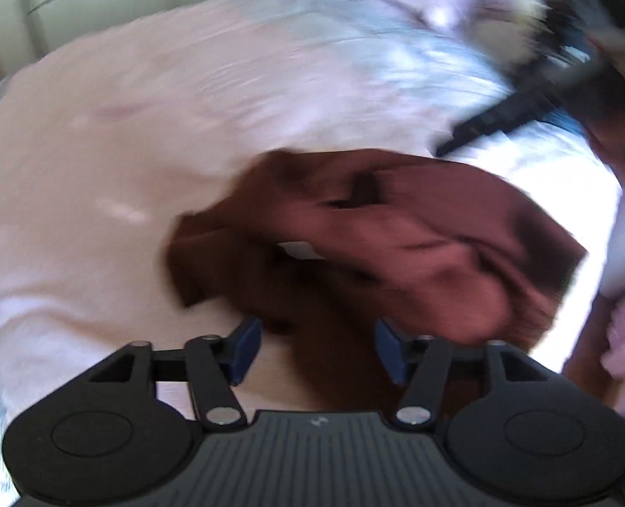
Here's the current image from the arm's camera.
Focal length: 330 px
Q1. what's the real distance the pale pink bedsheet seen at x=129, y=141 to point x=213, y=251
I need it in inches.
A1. 12.2 inches

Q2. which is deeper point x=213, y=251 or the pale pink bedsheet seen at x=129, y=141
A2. the pale pink bedsheet seen at x=129, y=141

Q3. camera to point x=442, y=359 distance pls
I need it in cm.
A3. 8.5 centimetres

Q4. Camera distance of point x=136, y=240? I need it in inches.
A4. 13.1 inches

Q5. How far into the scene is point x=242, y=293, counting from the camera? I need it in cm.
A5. 26.1 centimetres

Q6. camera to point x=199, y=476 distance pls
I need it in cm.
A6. 4.4 centimetres

